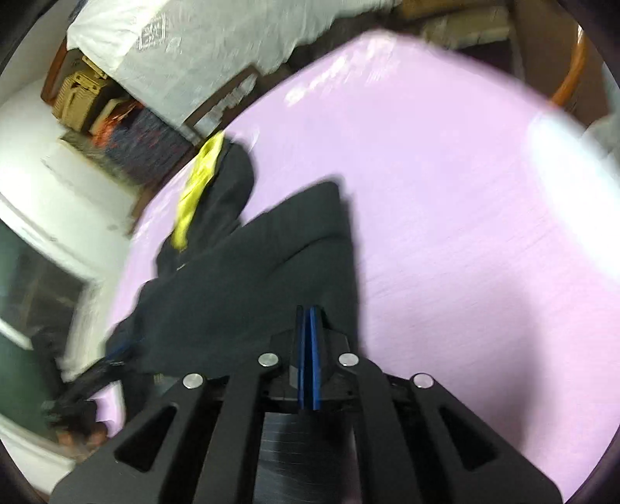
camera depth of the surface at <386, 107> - 21.3 cm.
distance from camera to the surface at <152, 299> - 24.8 cm.
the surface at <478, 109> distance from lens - 14.0 cm.
